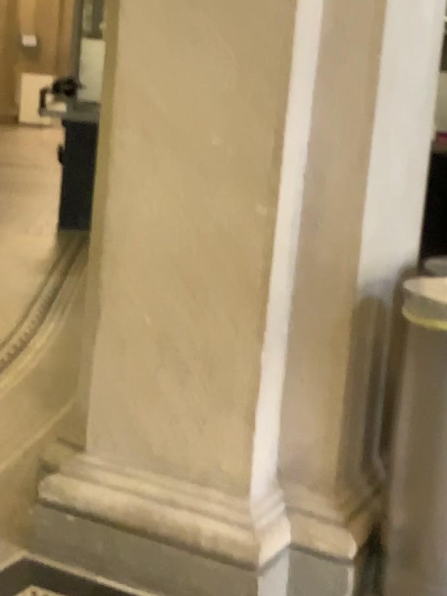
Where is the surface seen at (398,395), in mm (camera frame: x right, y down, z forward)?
(466, 257, 2844)

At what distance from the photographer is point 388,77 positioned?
9.53 ft

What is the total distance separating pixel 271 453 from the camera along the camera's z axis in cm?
291

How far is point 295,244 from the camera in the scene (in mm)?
2851

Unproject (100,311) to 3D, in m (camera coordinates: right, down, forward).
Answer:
(-0.35, 0.04, 3.04)

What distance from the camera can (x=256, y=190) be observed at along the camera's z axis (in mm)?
2723

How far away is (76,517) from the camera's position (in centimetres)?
304

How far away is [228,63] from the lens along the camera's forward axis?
273 centimetres

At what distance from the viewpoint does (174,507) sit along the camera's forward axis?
2.95 metres

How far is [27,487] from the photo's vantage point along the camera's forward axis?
3581 mm

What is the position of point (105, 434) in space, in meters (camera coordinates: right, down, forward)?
(-0.34, 0.39, 3.09)

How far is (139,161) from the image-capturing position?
2.90 metres
